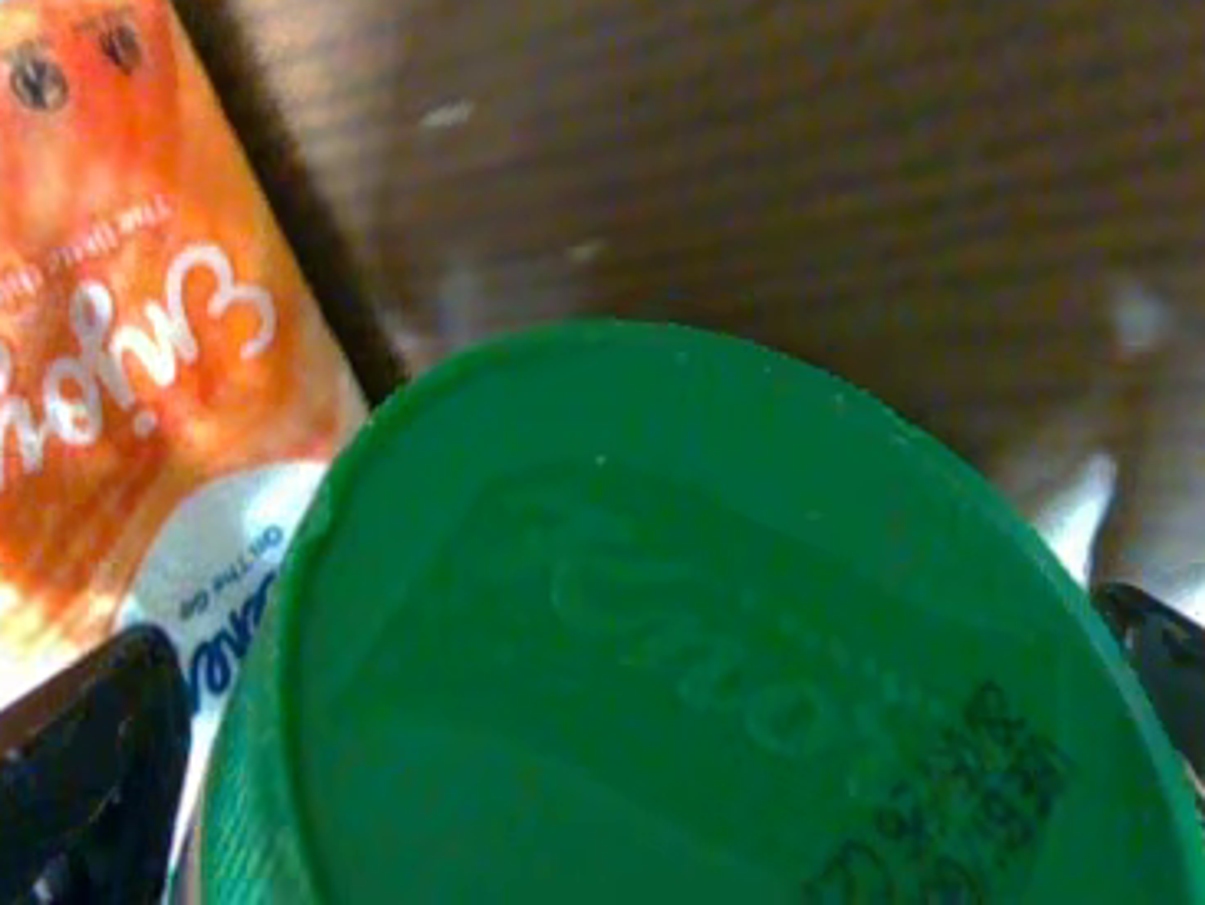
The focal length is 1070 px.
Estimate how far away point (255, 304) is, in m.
0.10
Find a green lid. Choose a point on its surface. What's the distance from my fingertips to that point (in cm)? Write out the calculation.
Where the fingertips would meet: pixel (603, 700), depth: about 9.5 cm
Green lid: pixel (686, 656), depth: about 6.6 cm
Ahead = object depth - fingertip depth = 6.6 - 9.5 = -2.9 cm
Right of the fingertips: about 0.5 cm
Down from the fingertips: about -1.3 cm
Total distance = sqrt(ahead^2 + right^2 + down^2) = sqrt((-2.9)^2 + 0.5^2 + (-1.3)^2) = 3.2 cm
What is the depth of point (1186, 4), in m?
0.07
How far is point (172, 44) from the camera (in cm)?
10.0
